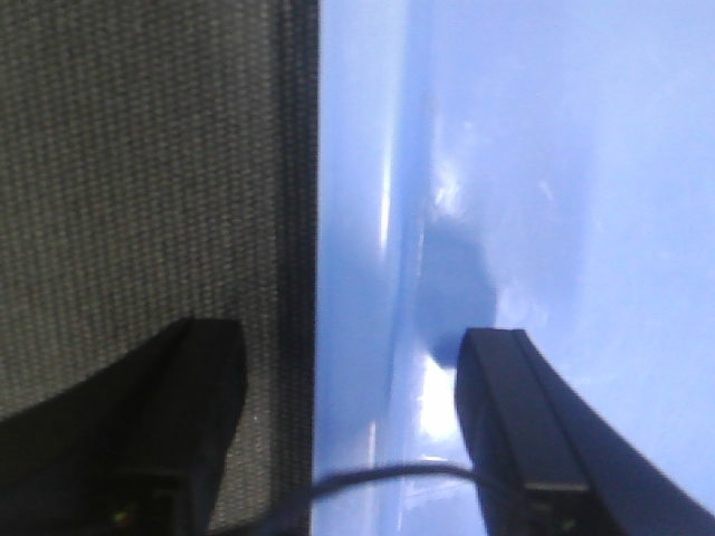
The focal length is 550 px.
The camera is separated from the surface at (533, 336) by 0.139 m.
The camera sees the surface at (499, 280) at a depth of 0.136 m.
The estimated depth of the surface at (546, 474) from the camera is 0.074 m.
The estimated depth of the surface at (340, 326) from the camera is 0.120 m.
